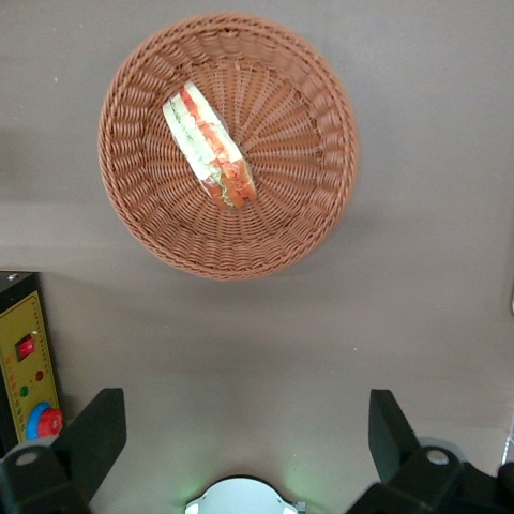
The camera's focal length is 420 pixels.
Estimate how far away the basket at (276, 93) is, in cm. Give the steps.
Actual span ≈ 29.3 cm
Opposite edges: (99, 147), (358, 147)
Apparent span = 358 - 99 = 259 px
Distance from the camera = focal length × actual span / apparent span = 420 × 29.3 / 259 = 47.5 cm
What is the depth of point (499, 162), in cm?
51.7
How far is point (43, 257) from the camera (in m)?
0.566
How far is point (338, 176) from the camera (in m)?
0.487
